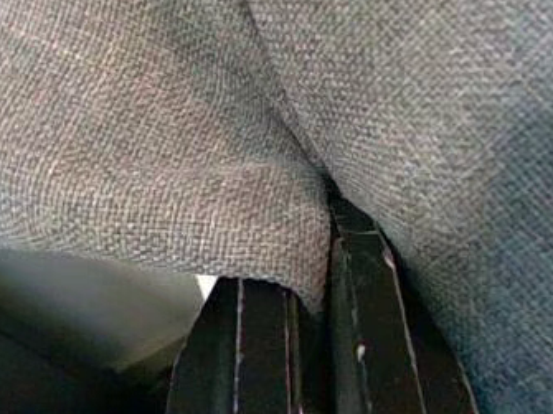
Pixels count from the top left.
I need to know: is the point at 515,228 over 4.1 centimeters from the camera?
Yes.

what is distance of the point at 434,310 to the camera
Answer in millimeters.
The point at 434,310 sits about 82 millimeters away.

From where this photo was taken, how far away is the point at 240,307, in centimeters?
Approximately 7.7 centimeters.

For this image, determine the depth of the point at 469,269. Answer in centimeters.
Looks like 8.0 centimeters.

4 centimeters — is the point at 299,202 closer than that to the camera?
No.

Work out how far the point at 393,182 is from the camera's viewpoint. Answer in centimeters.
I'd say 8.1 centimeters.

